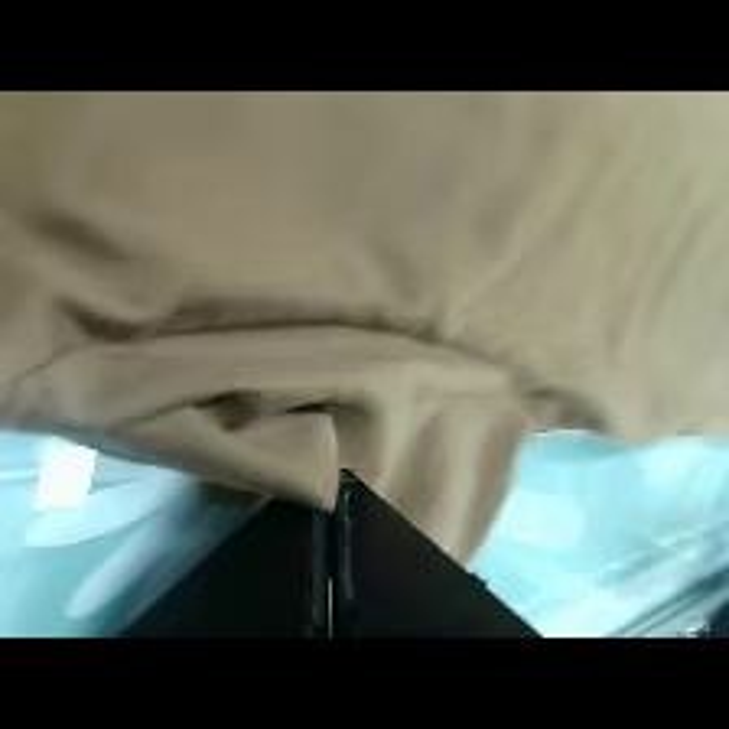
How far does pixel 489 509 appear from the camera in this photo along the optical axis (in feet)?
0.976

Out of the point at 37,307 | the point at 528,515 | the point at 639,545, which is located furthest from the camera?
the point at 639,545

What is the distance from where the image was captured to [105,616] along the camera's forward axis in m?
0.201

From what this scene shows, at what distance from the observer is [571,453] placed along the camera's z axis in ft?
1.120

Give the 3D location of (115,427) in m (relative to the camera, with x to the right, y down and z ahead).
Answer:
(-0.049, 0.011, 0.171)

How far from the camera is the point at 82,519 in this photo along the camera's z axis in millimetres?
183

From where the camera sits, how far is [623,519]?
1.372 feet

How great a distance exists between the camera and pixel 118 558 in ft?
0.641

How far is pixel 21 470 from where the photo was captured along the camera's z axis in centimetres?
16.6

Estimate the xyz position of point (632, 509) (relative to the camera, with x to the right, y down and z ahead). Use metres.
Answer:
(0.158, 0.071, 0.421)

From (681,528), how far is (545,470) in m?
0.214

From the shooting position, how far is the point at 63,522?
180 mm

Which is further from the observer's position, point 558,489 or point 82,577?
point 558,489

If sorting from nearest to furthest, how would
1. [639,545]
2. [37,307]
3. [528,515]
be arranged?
1. [37,307]
2. [528,515]
3. [639,545]

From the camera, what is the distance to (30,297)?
159 millimetres

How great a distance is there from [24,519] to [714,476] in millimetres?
438

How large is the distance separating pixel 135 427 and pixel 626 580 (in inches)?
15.10

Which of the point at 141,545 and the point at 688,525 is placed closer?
the point at 141,545

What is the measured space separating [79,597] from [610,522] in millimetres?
298

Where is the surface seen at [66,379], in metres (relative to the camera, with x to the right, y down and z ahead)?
(-0.057, 0.000, 0.164)

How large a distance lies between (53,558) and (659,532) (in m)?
0.386

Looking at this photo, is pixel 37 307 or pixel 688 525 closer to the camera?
pixel 37 307

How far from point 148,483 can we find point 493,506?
0.152 metres
